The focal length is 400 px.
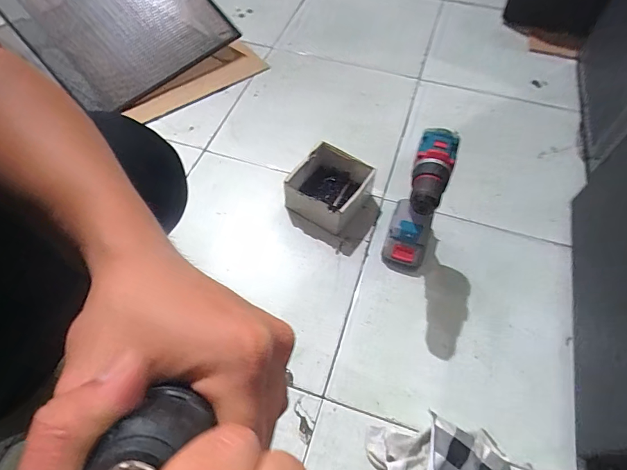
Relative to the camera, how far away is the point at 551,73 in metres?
1.005

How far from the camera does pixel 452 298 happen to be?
0.692 m

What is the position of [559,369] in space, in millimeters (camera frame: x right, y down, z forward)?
(383, 210, 621)

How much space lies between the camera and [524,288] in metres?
0.707

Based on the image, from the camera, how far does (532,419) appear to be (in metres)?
0.579

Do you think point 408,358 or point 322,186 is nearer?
point 408,358

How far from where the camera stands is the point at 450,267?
731 millimetres

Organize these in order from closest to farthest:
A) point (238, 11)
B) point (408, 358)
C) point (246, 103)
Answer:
point (408, 358) → point (246, 103) → point (238, 11)

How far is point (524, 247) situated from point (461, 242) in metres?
0.116

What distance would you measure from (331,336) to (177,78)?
74.8cm

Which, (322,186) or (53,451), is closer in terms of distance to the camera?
(53,451)

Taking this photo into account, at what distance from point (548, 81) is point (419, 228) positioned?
63.4 centimetres

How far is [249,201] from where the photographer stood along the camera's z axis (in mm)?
836

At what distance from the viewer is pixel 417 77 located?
1.012 m

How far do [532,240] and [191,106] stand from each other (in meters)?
0.812

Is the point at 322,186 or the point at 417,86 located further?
the point at 417,86

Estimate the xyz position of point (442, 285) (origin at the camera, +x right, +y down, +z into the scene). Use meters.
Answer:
(0.230, 0.089, 0.708)

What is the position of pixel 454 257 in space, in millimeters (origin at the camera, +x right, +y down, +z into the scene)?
(262, 42, 740)

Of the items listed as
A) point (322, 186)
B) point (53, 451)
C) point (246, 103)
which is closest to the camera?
point (53, 451)

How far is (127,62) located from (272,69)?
0.347m

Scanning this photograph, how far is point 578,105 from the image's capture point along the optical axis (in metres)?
0.977

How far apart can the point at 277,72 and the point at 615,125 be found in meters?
0.759

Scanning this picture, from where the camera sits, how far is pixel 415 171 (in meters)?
0.561
